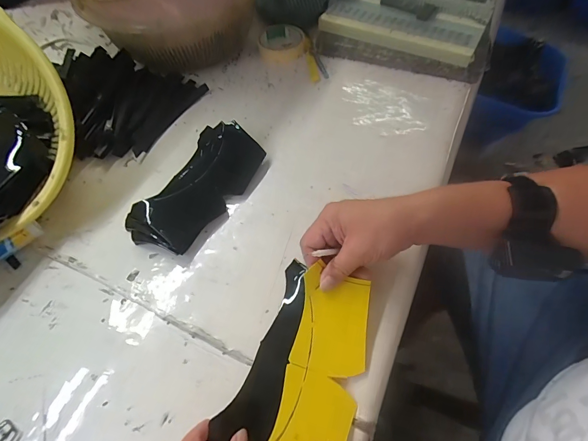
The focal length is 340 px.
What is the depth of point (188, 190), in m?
0.438
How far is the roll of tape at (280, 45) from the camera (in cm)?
63.0
